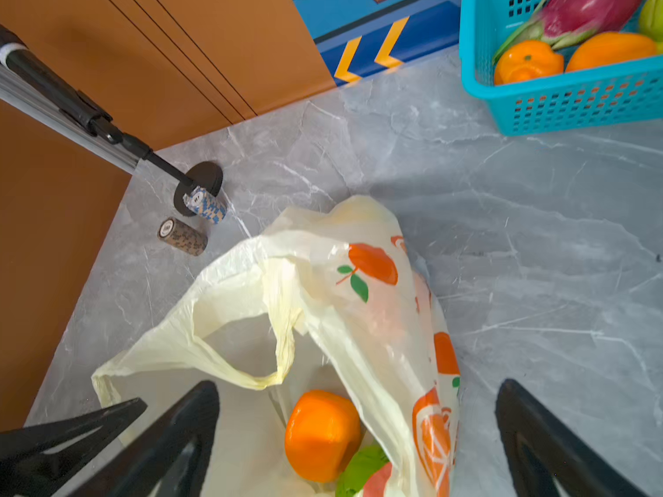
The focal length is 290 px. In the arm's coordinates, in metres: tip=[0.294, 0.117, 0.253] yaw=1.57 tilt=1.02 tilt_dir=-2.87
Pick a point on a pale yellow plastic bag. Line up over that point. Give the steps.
Pale yellow plastic bag: at (324, 273)
Where the gripper would land: (414, 393)
Offset right in the picture ≈ -0.050 m
Offset up in the picture ≈ 0.068 m
Picture right, in the arm's axes = (cos(yaw), sin(yaw)) = (cos(1.57), sin(1.57)) = (0.001, 1.000)
Picture up, in the arm's axes = (-sin(yaw), cos(yaw)) = (-1.000, 0.001)
Move = offset right * picture right + offset up * picture up = -0.050 * (0.001, 1.000) + 0.068 * (-1.000, 0.001) = (-0.068, -0.050) m
Target = tip + move = (0.294, 0.117) + (-0.068, -0.050) = (0.226, 0.067) m
Distance to move = sqrt((-0.068)^2 + (-0.050)^2) = 0.084 m
Lined up to begin with (within 0.02 m)? 0.084 >= 0.02, so no
